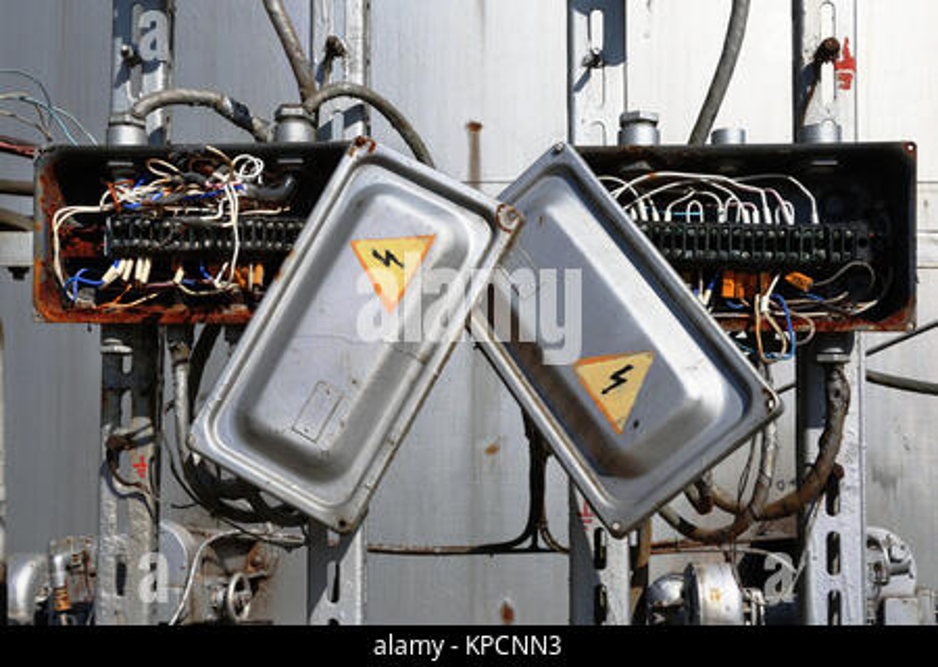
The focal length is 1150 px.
Depth of the surface at 874,117 from the viewer? No need to be exact.
1.9 metres.
At what distance from the camera does the hinged metal cover at 611,349 appear? No need to be exact.
1.3 metres.
Measure how far the yellow warning triangle at 392,263 and the hinged metal cover at 611,349 are from each other. No need to be exact.
0.3 metres.
Distance of the black wire at 378,107 from the lens? No need to be exact.
1.4 metres.
How far is it from the surface at 580,384 over to the black wire at 378,107? No need to be exact.
0.4 metres.
how far is the surface at 563,194 from the surface at 899,113 in real life
No need to be exact.
0.8 metres.
